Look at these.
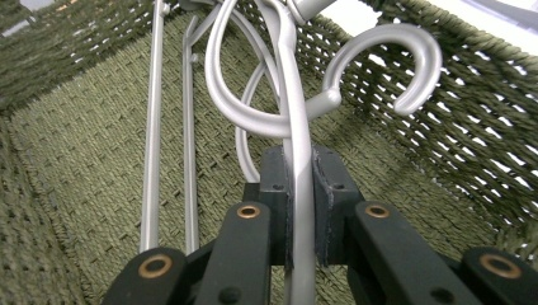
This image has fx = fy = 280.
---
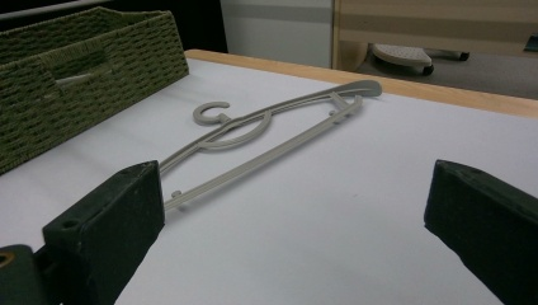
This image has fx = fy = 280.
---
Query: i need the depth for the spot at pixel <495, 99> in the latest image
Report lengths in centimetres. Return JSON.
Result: {"result_cm": 40.6}
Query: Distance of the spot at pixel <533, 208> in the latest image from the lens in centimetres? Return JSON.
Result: {"result_cm": 6.1}
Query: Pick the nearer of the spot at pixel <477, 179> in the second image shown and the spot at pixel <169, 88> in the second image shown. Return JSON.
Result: {"result": "spot at pixel <477, 179> in the second image shown"}
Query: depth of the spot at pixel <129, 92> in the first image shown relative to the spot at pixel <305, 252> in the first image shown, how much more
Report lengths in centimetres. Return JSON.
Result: {"result_cm": 18.4}
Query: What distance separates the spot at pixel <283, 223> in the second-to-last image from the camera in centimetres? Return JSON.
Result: {"result_cm": 7.8}
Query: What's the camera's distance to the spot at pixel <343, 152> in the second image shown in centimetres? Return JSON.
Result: {"result_cm": 33.1}
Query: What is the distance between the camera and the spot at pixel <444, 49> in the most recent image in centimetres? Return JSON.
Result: {"result_cm": 123.6}
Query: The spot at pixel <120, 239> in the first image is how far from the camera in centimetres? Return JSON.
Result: {"result_cm": 21.1}
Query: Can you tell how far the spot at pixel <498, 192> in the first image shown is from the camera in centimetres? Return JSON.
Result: {"result_cm": 17.7}
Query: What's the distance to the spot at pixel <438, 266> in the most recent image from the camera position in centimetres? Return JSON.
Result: {"result_cm": 21.4}
